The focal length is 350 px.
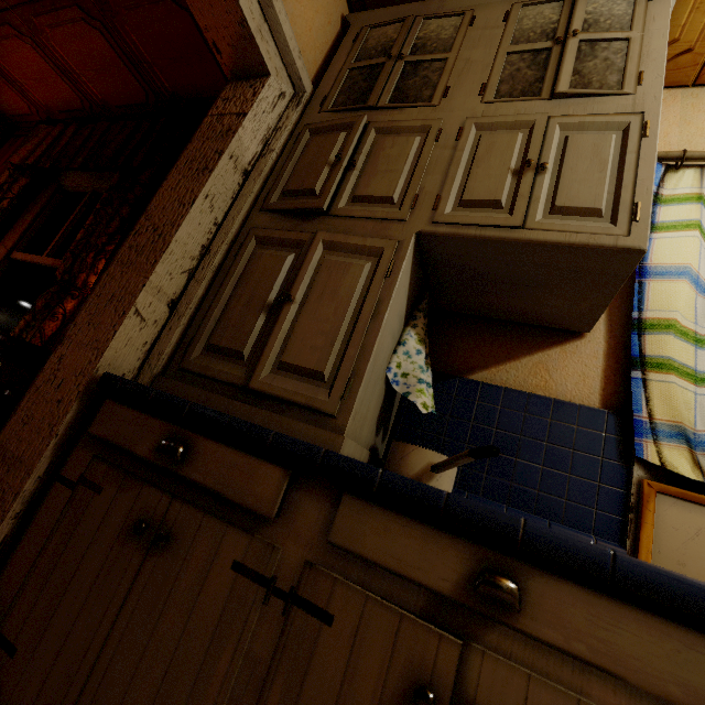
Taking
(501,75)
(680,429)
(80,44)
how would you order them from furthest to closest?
(80,44) → (501,75) → (680,429)

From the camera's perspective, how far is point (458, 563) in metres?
0.62

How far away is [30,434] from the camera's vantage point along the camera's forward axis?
101cm

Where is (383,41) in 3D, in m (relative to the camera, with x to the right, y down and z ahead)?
(0.14, -1.43, 1.62)

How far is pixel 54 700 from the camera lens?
2.36 ft

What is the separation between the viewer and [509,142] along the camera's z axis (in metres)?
1.16

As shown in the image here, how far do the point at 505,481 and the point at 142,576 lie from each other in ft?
3.51

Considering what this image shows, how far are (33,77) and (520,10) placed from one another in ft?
12.9

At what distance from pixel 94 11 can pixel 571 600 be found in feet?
12.3

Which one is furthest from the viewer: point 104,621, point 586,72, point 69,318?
point 69,318

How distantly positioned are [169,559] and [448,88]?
1.76 metres

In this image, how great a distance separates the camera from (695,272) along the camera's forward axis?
127 cm

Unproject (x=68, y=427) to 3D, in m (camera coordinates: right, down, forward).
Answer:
(-0.81, 0.22, 1.01)

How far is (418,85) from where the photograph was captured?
1.43m

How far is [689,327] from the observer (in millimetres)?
1212

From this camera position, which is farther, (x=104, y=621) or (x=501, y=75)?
(x=501, y=75)

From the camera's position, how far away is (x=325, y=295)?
1.11m

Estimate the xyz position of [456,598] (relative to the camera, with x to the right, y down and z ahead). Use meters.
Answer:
(0.18, 0.42, 0.60)

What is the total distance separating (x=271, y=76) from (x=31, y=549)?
177 cm

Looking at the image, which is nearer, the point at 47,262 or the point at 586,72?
the point at 586,72

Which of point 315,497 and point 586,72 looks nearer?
point 315,497

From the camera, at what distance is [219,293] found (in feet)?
4.13

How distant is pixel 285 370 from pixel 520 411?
85cm
